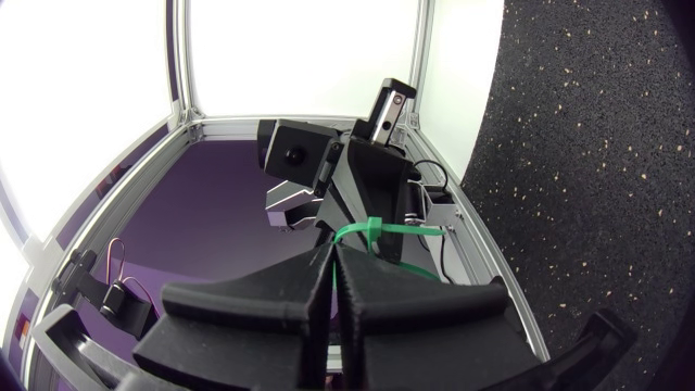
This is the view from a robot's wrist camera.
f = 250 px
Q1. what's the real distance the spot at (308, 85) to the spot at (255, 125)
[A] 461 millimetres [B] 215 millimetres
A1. B

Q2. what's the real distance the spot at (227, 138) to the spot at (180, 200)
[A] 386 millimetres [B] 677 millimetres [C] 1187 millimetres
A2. C

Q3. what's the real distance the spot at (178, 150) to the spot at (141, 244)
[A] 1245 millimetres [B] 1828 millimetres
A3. A

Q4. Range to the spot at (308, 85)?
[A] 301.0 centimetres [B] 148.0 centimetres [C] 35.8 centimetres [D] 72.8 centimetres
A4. D

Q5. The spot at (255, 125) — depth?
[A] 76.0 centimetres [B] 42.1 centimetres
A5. A

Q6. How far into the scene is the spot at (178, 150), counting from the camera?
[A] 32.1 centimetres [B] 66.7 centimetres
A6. B

